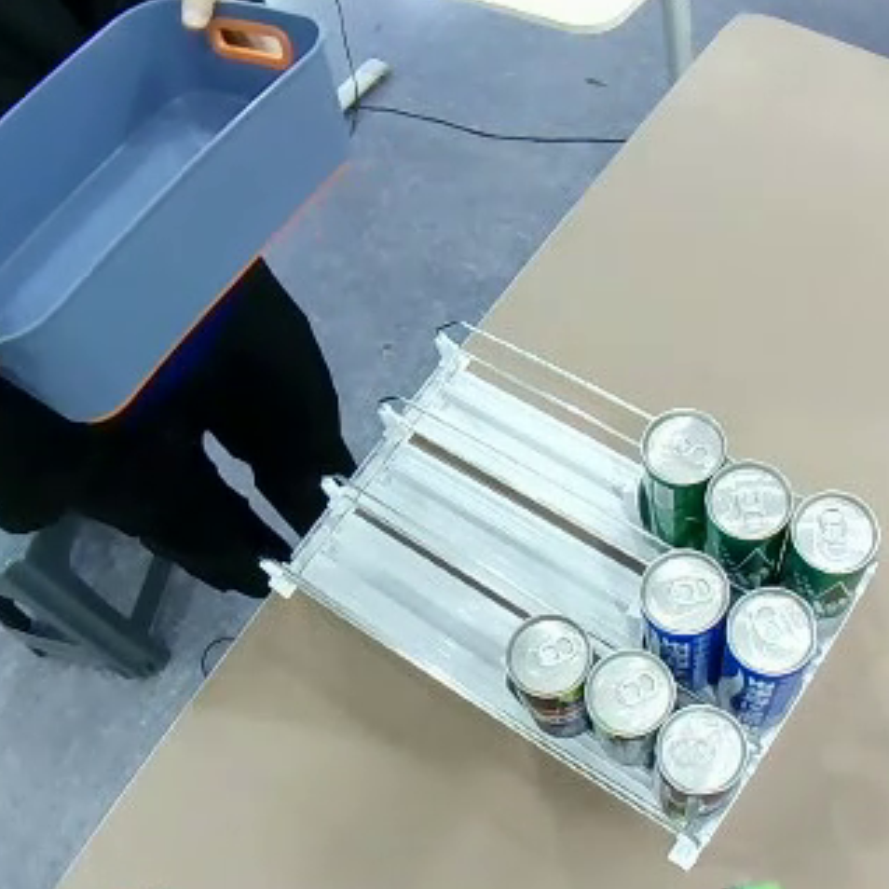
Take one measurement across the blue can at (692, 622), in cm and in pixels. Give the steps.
Actual size ≈ 4.4 cm
Edge pixels: (644, 622), (722, 622)
Size in pixels = 722 - 644 = 78 px
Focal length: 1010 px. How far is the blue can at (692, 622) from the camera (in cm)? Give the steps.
Distance from the camera = focal length × actual size / size in pixels = 1010 × 4.4 / 78 = 57.0 cm
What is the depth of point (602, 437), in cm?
75.7
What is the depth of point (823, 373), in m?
0.738
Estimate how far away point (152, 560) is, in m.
1.755
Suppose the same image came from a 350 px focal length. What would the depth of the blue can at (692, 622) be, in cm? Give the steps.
Distance from the camera = focal length × actual size / size in pixels = 350 × 4.4 / 78 = 19.7 cm
